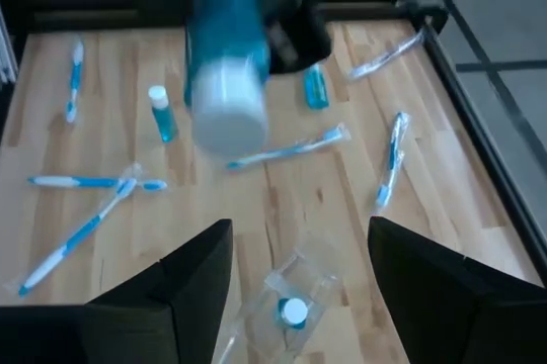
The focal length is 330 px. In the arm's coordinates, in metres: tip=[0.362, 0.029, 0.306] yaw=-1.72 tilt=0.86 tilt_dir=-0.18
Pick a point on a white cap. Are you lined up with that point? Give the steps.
White cap: pixel (229, 111)
Where the gripper would land if lowered vertically: (275, 323)
Error right in the picture ≈ -0.025 m
Error up in the picture ≈ 0.025 m
Picture right, in the arm's axes = (cos(yaw), sin(yaw)) = (cos(-1.72), sin(-1.72)) = (-0.149, -0.989)
Picture up, in the arm's axes = (-sin(yaw), cos(yaw)) = (0.989, -0.149)
Move = error right * picture right + error up * picture up = -0.025 * (-0.149, -0.989) + 0.025 * (0.989, -0.149) = (0.028, 0.021) m
Goal = tip + move = (0.362, 0.029) + (0.028, 0.021) = (0.390, 0.050) m
Distance to move = sqrt(0.028^2 + 0.021^2) = 0.035 m
Lined up (within 0.02 m)? 0.035 >= 0.02, so no
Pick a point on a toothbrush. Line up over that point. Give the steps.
Toothbrush: pixel (56, 258)
Where the gripper would land if lowered vertically: (275, 323)
Error right in the picture ≈ -0.268 m
Error up in the picture ≈ 0.069 m
Picture right, in the arm's axes = (cos(yaw), sin(yaw)) = (cos(-1.72), sin(-1.72)) = (-0.149, -0.989)
Picture up, in the arm's axes = (-sin(yaw), cos(yaw)) = (0.989, -0.149)
Move = error right * picture right + error up * picture up = -0.268 * (-0.149, -0.989) + 0.069 * (0.989, -0.149) = (0.108, 0.255) m
Goal = tip + move = (0.362, 0.029) + (0.108, 0.255) = (0.470, 0.284) m
Distance to move = sqrt(0.108^2 + 0.255^2) = 0.277 m
Lined up already (within 0.02 m)? 0.277 >= 0.02, so no
